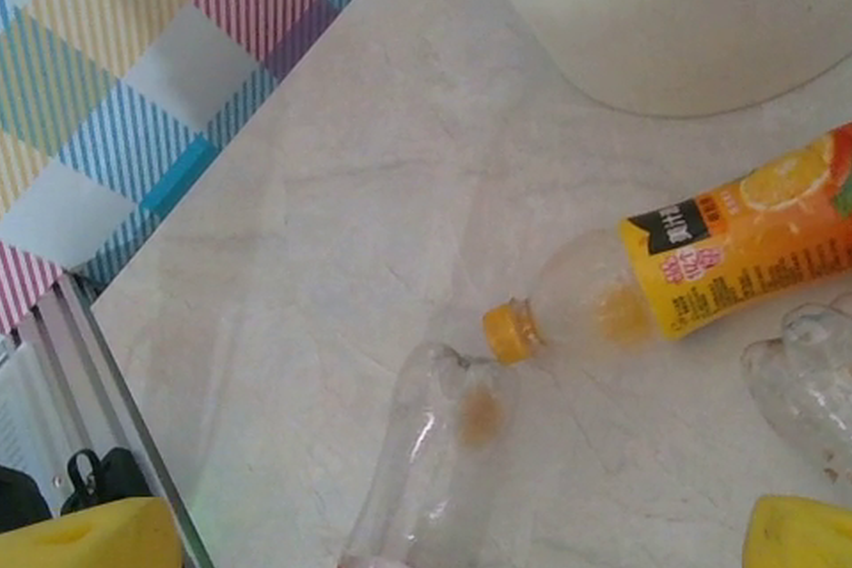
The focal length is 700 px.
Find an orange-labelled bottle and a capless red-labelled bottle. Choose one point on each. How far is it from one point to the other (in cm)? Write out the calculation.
Orange-labelled bottle: at (742, 244), depth ≈ 29.6 cm
Capless red-labelled bottle: at (414, 536), depth ≈ 36.2 cm
Difference across the image ≈ 20.7 cm
Depth difference = 36.2 − 29.6 = 6.6 cm
Straight-line distance = √(difference across the image² + depth difference²) = √(20.7² + 6.6²) = 21.7 cm
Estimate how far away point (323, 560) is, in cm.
39.8
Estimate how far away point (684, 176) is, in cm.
38.2
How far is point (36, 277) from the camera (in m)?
0.630
